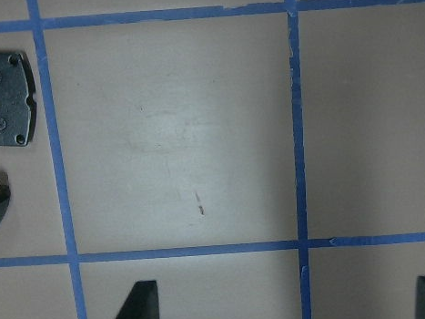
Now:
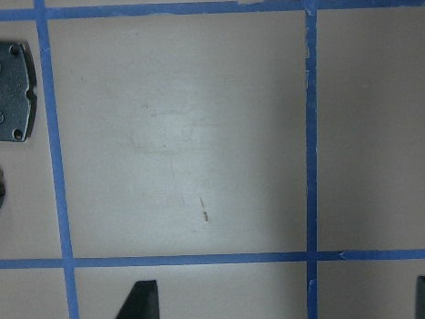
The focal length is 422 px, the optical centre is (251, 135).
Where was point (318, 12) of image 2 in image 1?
[300, 13]
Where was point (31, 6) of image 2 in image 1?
[27, 18]
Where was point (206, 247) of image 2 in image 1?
[202, 239]
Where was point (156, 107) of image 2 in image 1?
[150, 108]
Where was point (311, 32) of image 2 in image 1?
[294, 32]
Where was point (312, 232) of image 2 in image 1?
[302, 221]
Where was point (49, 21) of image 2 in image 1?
[45, 31]
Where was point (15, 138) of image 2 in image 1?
[18, 143]
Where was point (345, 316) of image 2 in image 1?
[336, 299]
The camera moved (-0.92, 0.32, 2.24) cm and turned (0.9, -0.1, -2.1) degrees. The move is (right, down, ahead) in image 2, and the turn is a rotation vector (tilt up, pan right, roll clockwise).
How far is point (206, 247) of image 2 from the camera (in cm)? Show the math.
Match in image 1: (202, 239)
Lens distortion: small
Corrected for the turn = (202, 239) rotated by (-0.9, 0.1, 2.1) degrees = (199, 244)
Parallax in x = 199 - 206 = -7 px, too small to triangulate
Depth ≈ 41.6 cm
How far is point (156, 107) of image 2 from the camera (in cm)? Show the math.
Match in image 1: (150, 108)
Lens distortion: small
Corrected for the turn = (150, 108) rotated by (-0.9, 0.1, 2.1) degrees = (152, 111)
Parallax in x = 152 - 156 = -4 px, too small to triangulate
Depth ≈ 39.0 cm
